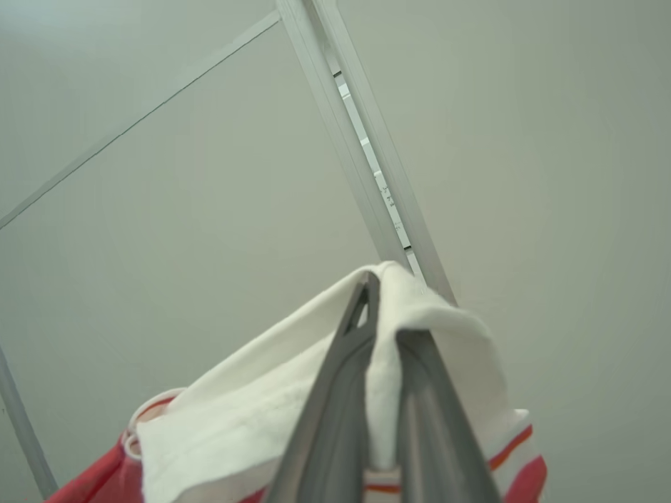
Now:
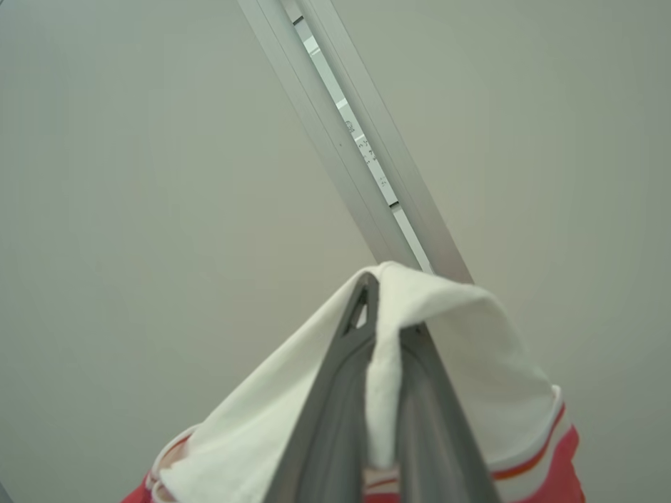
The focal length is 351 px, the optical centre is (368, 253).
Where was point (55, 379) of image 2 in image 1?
[132, 400]
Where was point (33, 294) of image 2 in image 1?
[129, 331]
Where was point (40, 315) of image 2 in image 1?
[131, 348]
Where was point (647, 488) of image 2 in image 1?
out of view
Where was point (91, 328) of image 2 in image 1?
[174, 364]
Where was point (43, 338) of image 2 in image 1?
[129, 367]
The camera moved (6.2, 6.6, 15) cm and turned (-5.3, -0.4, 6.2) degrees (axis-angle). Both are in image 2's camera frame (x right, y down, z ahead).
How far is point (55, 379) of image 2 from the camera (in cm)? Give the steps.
Same point in image 1: (132, 400)
Lens distortion: too large to triangulate
Depth ≈ 48.3 cm
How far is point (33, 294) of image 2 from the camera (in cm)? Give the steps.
Same point in image 1: (129, 331)
Lens distortion: too large to triangulate
Depth ≈ 46.2 cm
